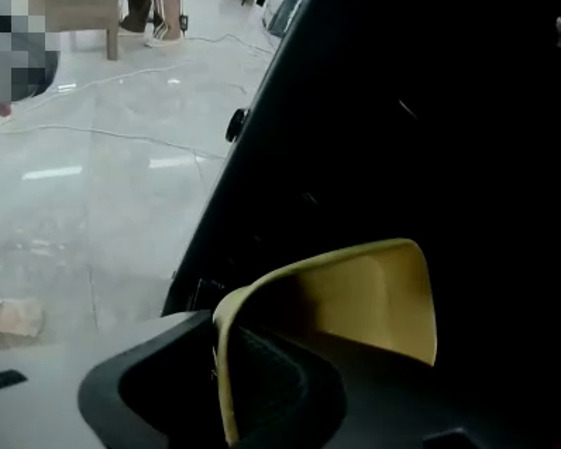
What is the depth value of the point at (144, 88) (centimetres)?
It's about 79.7 centimetres away.
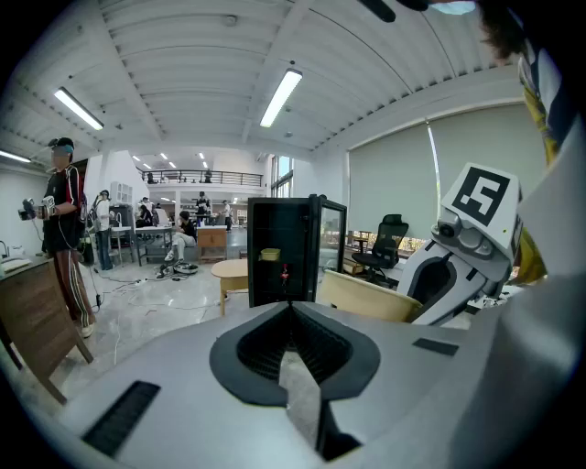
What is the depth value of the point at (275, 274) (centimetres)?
It's about 100.9 centimetres away.
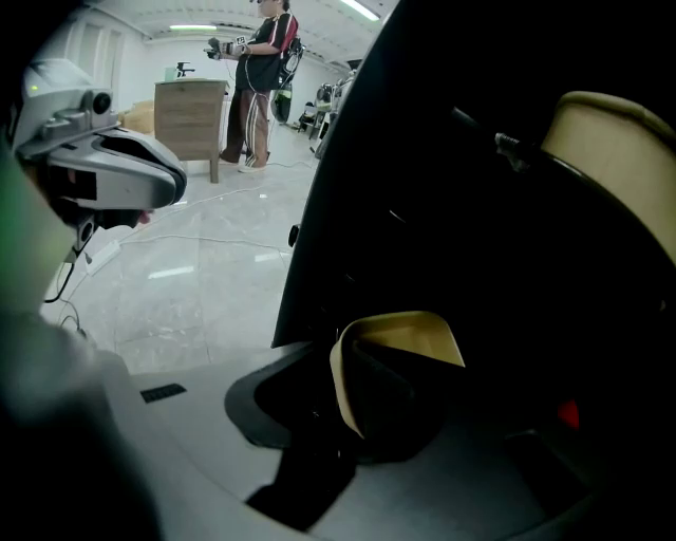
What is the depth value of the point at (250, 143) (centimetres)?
It's about 106.1 centimetres away.
